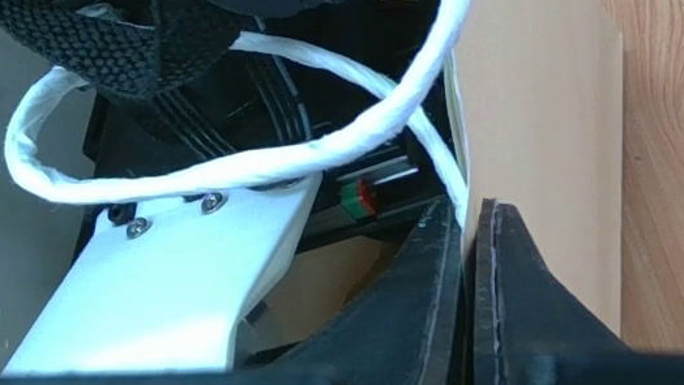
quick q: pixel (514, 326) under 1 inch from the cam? No.
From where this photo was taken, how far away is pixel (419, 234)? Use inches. 5 inches.
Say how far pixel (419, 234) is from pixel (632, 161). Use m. 0.28 meters.
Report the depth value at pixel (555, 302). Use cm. 10 centimeters.
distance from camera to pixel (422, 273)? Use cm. 11 centimeters.
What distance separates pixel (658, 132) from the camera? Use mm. 380 millimeters.
